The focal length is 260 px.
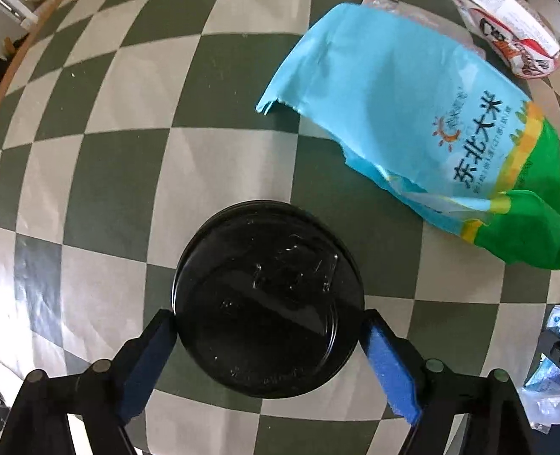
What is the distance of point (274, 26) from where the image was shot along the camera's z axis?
17.9cm

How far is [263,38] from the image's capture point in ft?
0.592

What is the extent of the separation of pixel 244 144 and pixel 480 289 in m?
0.214

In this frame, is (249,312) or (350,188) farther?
(350,188)

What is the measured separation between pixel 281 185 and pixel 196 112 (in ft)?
0.281

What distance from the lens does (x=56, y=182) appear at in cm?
17.6

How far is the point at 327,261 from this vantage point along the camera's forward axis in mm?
118

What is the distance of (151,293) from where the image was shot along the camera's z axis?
168 mm

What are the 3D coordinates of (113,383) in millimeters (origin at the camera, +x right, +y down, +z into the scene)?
(-53, 50, 60)

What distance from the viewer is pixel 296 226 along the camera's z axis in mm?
117

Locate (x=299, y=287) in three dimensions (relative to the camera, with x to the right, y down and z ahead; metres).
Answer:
(0.009, 0.027, 0.117)

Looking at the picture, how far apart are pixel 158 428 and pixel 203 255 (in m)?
0.182

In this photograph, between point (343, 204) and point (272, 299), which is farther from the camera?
point (343, 204)

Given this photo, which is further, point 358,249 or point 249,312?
point 358,249

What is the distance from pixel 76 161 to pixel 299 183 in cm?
19.5

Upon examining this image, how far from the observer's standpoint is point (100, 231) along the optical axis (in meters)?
0.171

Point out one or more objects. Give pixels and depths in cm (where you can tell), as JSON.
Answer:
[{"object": "round lid", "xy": [269, 299], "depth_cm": 11.7}, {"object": "turquoise-and-green rice bag", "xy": [427, 130]}]

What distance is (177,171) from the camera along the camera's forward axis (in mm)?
173
